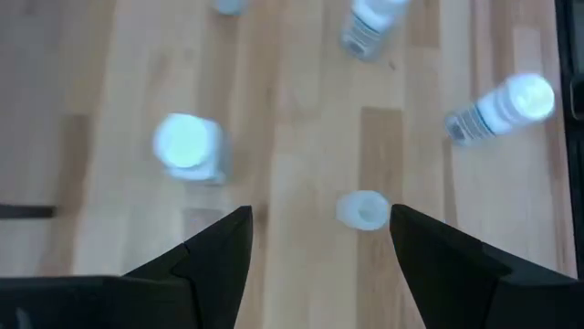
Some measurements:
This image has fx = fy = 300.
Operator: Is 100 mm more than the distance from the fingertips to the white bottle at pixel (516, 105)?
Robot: No
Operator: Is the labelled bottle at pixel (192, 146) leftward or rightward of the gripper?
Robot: Hmm, left.
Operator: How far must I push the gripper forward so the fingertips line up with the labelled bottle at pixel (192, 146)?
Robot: 10 cm forward.
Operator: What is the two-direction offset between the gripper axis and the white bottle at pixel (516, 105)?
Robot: It's 17 cm right and 2 cm up.
